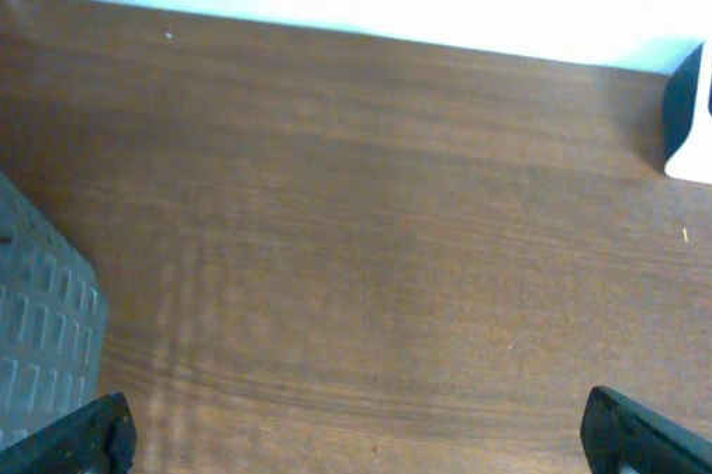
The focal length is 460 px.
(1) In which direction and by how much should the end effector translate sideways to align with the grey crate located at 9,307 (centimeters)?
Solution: That's 20.7 centimeters to the left.
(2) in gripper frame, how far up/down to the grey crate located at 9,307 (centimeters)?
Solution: It's 7.2 centimeters down.
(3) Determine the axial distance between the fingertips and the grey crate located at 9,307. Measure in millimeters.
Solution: 153 millimeters more.
